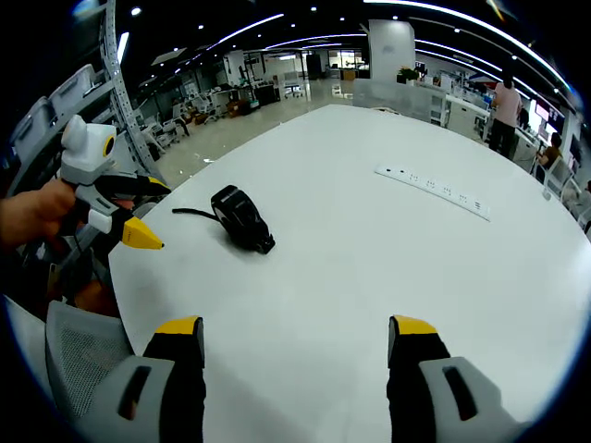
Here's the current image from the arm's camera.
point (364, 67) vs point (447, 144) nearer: Point (447, 144)
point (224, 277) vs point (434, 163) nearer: Point (224, 277)
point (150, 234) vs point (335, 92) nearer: Point (150, 234)
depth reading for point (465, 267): 8 inches
